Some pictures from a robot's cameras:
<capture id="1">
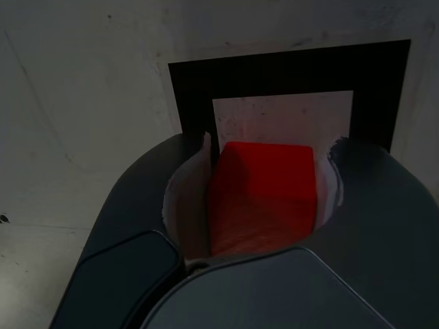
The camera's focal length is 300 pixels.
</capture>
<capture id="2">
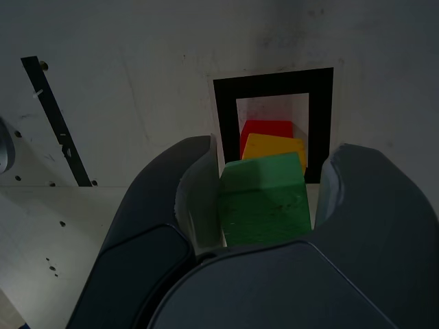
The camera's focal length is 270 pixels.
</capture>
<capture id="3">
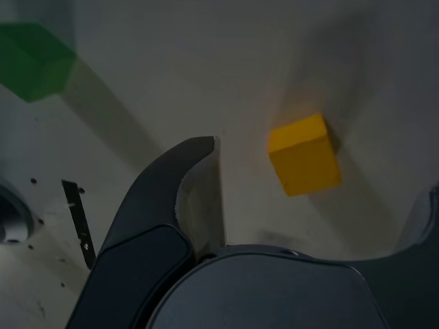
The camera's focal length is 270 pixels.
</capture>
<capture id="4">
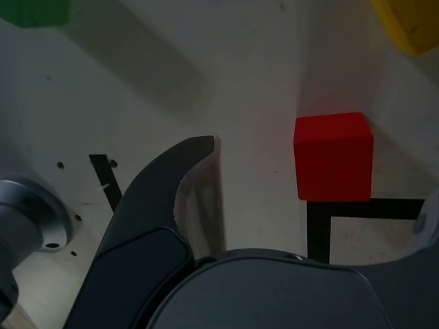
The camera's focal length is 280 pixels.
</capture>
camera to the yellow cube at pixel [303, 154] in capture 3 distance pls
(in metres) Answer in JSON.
{"estimate_m": 0.177}
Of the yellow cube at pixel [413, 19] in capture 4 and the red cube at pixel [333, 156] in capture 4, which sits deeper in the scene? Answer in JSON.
{"estimate": "red cube"}
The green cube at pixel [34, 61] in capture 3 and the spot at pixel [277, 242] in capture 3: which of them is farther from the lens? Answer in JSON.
{"estimate": "spot at pixel [277, 242] in capture 3"}
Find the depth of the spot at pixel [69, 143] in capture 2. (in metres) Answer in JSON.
{"estimate_m": 0.299}
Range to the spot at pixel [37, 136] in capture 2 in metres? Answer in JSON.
{"estimate_m": 0.304}
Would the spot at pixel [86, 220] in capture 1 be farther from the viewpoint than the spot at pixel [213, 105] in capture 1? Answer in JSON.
{"estimate": true}
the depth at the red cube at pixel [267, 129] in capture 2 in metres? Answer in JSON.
{"estimate_m": 0.223}
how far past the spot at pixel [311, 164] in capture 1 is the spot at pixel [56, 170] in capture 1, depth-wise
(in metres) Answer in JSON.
{"estimate_m": 0.055}
